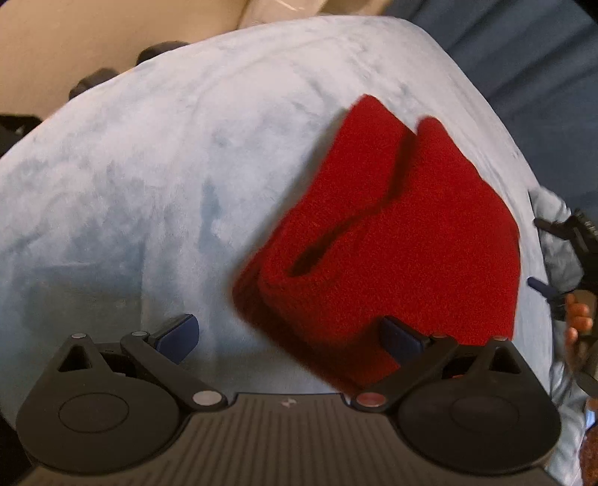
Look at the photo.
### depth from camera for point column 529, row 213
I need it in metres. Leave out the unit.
0.666

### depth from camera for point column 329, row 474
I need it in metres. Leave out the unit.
0.038

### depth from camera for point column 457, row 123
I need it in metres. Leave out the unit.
0.532

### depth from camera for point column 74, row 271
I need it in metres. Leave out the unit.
0.132

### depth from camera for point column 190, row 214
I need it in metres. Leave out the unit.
0.182

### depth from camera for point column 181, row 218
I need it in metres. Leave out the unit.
0.177

